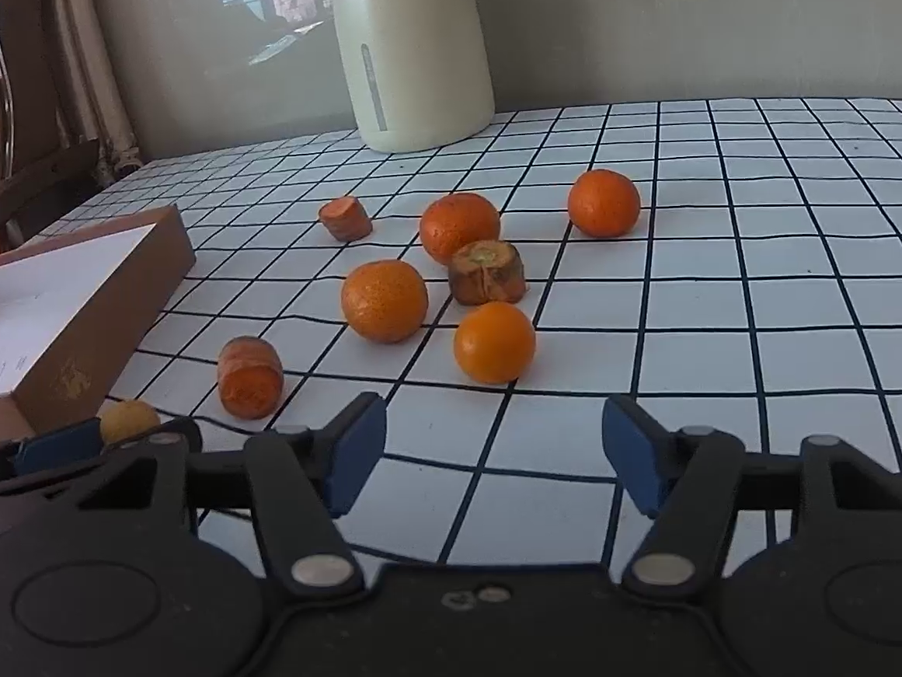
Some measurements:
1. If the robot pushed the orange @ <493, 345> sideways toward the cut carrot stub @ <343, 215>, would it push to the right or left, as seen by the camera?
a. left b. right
a
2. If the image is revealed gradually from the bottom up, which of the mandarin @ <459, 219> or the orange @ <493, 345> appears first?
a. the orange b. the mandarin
a
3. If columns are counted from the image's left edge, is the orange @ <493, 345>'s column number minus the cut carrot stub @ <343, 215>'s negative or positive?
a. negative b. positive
b
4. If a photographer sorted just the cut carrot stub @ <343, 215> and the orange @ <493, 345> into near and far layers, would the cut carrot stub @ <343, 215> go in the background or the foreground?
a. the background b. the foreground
a
